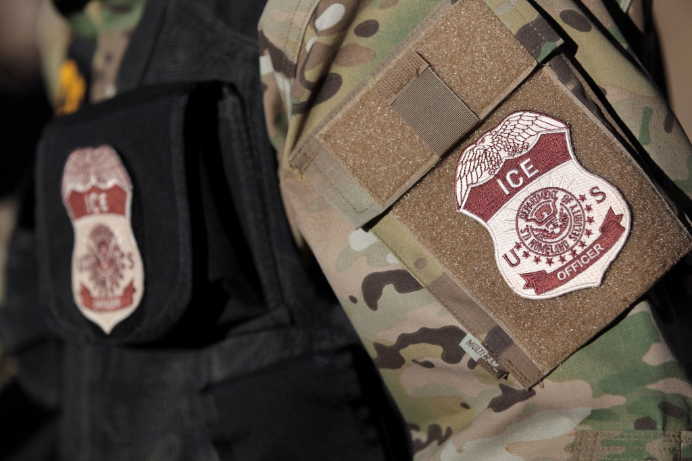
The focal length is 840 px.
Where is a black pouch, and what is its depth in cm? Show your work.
Pixel: (109, 211)
Edges: (105, 338), (130, 92)
Span in the image = √((130 - 105)² + (338 - 92)²) = 247 px
Real span ≈ 12.0 cm
Depth = focal length × real span / span in the image = 840 × 12.0 / 247 = 40.8 cm
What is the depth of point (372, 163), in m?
0.35
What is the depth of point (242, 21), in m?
0.42
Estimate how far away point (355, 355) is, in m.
0.41
